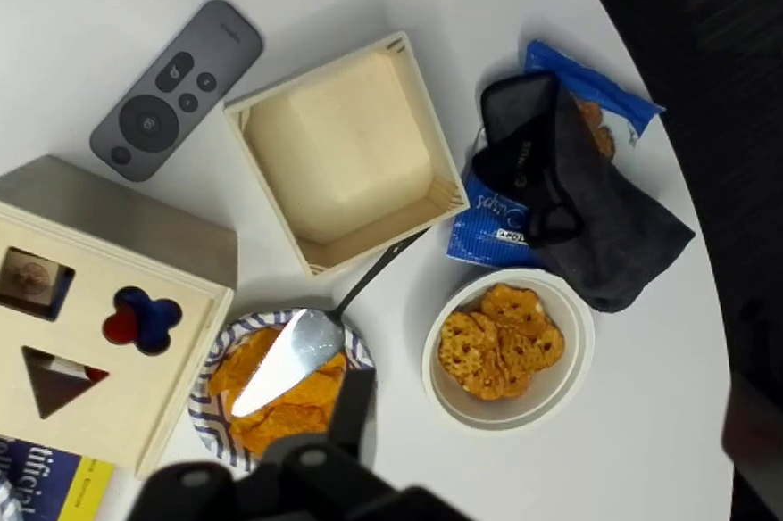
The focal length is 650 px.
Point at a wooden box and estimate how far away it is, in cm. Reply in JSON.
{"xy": [337, 132], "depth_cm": 50.1}
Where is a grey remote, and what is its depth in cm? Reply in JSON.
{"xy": [203, 63], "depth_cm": 45.7}
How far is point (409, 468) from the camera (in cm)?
62.8
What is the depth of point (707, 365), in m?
0.68
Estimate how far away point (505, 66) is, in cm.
51.7
